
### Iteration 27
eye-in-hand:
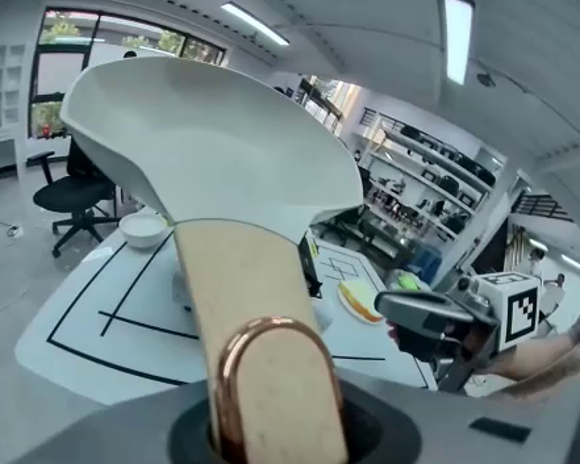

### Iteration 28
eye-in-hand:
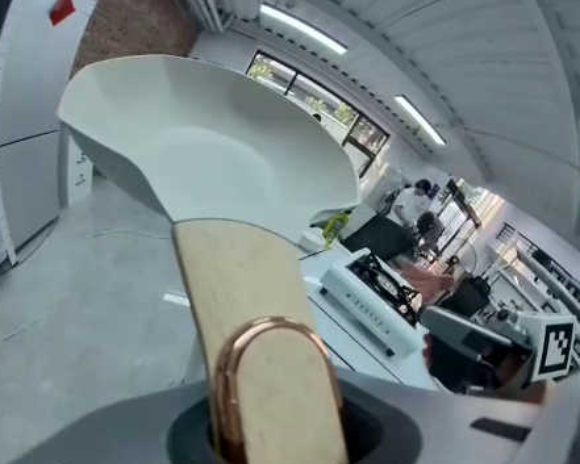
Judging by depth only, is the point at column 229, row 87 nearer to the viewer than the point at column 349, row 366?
yep
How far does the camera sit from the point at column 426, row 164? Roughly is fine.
around 452 centimeters
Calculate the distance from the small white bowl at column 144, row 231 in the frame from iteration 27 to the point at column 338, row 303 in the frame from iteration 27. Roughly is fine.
around 48 centimeters
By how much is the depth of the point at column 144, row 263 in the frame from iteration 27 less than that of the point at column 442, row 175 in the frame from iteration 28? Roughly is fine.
434 centimeters
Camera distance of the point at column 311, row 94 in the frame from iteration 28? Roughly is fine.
around 378 centimeters
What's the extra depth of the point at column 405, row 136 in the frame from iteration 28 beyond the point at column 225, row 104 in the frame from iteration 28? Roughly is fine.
around 393 centimeters
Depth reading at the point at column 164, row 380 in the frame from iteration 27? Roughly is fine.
around 18 centimeters
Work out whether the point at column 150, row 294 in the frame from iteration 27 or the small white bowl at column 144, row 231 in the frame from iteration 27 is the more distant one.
the small white bowl at column 144, row 231 in the frame from iteration 27
